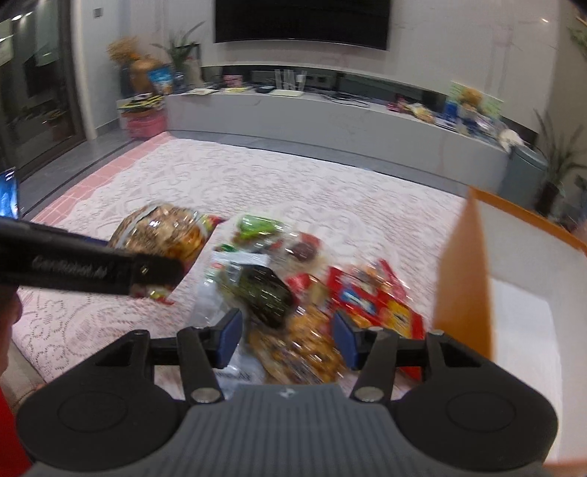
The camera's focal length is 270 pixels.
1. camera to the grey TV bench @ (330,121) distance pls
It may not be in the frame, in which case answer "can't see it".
Approx. 160.5 centimeters.
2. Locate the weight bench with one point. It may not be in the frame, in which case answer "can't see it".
can't see it
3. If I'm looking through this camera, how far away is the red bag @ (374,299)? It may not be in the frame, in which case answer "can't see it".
Approx. 25.2 centimeters.
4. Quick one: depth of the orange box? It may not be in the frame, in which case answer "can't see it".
Approx. 21.7 centimeters.
